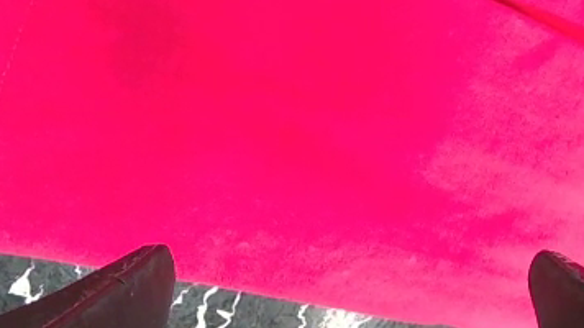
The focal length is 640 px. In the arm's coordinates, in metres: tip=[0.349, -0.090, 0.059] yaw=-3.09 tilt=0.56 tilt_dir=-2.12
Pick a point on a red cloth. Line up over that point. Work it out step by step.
Red cloth: at (363, 45)
Spot straight below the gripper: (309, 199)
Error right in the picture ≈ 0.016 m
Error up in the picture ≈ 0.042 m
Picture right, in the arm's axes = (cos(yaw), sin(yaw)) = (cos(-3.09), sin(-3.09)) = (-0.999, -0.052)
Picture up, in the arm's axes = (-sin(yaw), cos(yaw)) = (0.052, -0.999)
Move = error right × picture right + error up × picture up = 0.016 × (-0.999, -0.052) + 0.042 × (0.052, -0.999) = (-0.014, -0.043) m
New position = tip + move = (0.349, -0.090) + (-0.014, -0.043) = (0.335, -0.133) m
Distance to move = √((-0.014)² + (-0.043)²) = 0.045 m
Lined up before moving (within 0.02 m)? 0.045 ≥ 0.02, so no
